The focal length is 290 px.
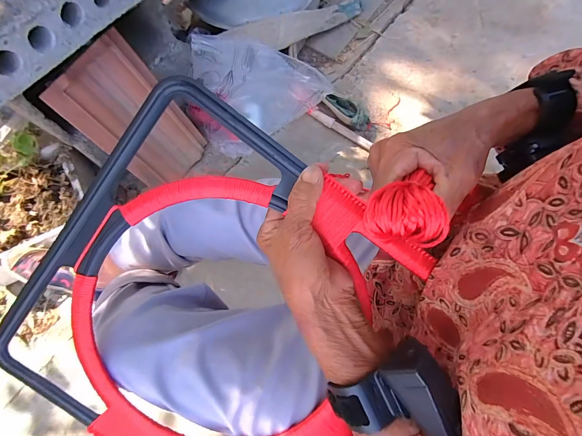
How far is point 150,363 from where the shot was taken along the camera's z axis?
286 millimetres

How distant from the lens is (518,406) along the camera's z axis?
0.149m

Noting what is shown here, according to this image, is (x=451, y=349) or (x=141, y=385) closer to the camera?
(x=451, y=349)

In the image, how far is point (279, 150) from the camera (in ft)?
0.821

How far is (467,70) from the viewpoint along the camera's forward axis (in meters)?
1.012

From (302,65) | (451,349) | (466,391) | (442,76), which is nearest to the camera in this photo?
(466,391)

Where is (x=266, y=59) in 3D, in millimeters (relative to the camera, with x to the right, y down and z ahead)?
(-64, -412, 764)

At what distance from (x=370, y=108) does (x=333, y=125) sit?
152 mm

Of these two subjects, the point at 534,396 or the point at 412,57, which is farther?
the point at 412,57

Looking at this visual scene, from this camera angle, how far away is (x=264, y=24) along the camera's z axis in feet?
2.924

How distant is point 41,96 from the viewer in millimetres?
535

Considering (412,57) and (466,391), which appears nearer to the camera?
(466,391)

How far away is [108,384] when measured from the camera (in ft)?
0.937

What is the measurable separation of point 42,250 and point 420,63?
1.219 metres

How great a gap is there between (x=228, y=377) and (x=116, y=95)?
63.4cm

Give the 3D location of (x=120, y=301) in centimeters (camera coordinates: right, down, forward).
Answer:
(-22.6, 11.0, 39.0)

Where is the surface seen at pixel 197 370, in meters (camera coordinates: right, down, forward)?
(-0.093, 0.151, 0.293)

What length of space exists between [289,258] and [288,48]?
894 mm

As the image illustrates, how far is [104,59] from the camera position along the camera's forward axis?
60.0 cm

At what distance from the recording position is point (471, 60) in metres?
1.029

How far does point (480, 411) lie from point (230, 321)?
0.791 feet

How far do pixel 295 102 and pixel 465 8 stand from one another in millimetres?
854

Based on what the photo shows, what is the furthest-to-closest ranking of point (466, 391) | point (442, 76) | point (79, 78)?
point (442, 76) → point (79, 78) → point (466, 391)
